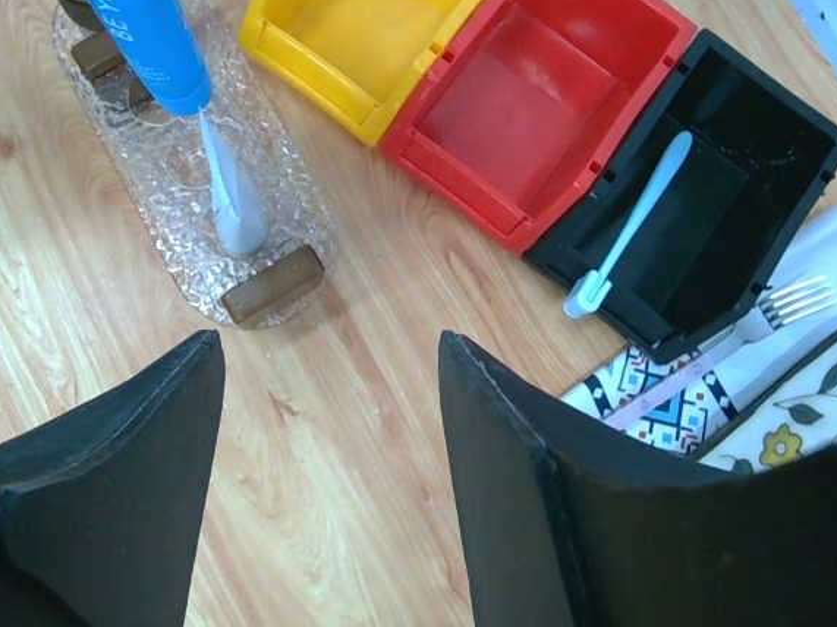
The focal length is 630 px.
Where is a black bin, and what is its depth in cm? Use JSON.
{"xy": [742, 144], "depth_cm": 45.1}
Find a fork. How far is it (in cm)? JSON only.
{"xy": [795, 301], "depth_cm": 45.3}
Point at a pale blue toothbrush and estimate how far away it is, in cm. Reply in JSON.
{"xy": [635, 224], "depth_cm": 41.7}
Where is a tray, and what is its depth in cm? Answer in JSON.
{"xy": [157, 195], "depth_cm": 43.1}
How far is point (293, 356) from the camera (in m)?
0.429
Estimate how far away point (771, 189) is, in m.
0.425
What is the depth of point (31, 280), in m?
0.423
